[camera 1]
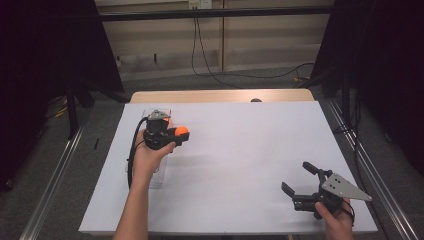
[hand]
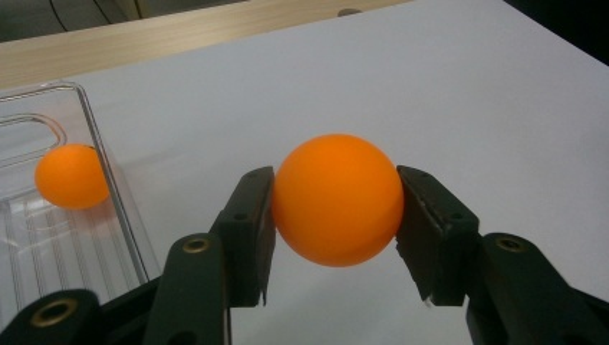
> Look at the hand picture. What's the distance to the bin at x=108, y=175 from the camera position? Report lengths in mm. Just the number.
142
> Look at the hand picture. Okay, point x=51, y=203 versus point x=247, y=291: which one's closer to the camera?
point x=247, y=291
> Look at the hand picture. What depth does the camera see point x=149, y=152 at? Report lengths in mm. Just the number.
236
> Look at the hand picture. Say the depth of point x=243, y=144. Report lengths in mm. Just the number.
255
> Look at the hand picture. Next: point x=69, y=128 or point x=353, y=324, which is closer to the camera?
point x=353, y=324
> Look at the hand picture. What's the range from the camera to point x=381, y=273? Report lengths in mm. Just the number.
213
